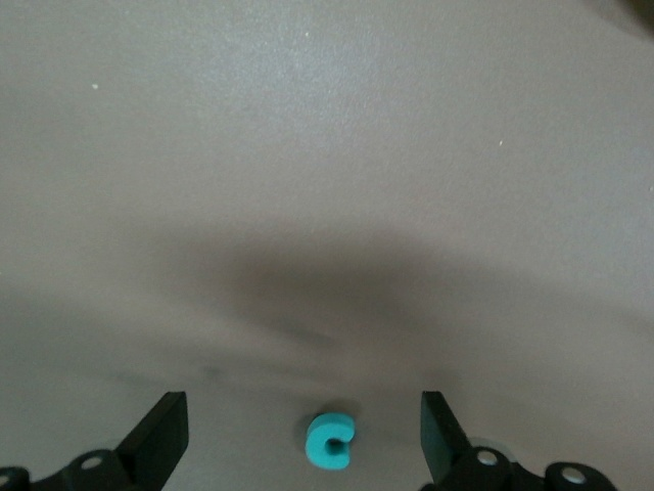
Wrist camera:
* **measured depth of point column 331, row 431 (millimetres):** 185
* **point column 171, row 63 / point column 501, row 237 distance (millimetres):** 155
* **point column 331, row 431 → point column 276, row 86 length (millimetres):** 154
